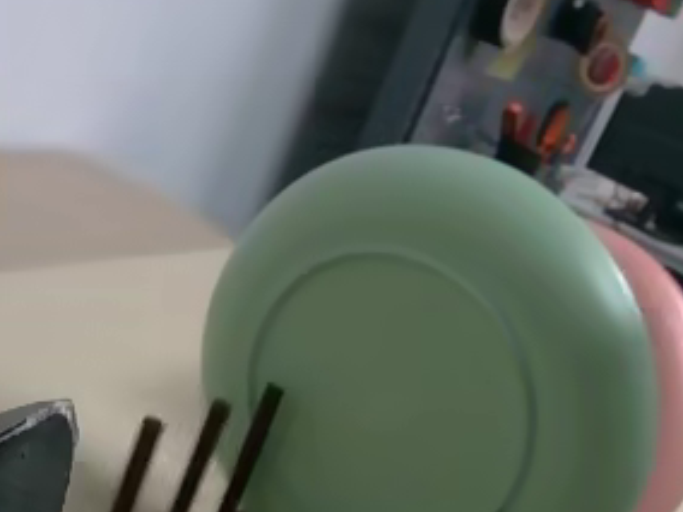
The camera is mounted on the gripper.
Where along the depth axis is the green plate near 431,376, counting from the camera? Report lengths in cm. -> 33.5
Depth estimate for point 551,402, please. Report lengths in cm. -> 31.6
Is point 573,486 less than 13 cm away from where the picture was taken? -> No
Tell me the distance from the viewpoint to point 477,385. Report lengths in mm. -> 327
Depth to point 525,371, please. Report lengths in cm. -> 31.8
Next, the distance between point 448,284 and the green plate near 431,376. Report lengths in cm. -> 3.4
